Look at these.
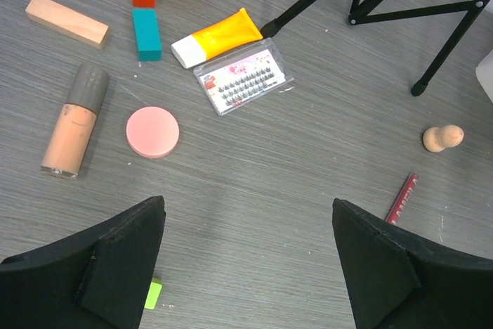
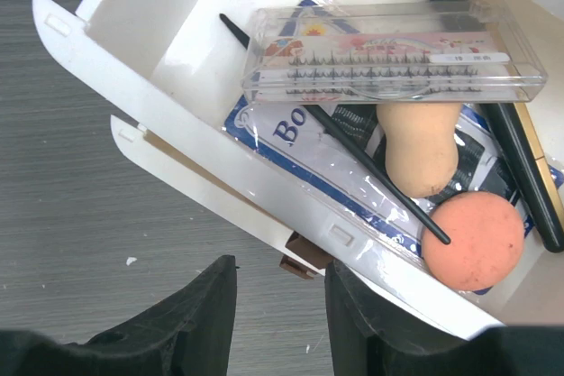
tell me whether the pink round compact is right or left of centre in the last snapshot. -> right
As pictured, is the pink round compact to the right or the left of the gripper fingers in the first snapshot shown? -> left
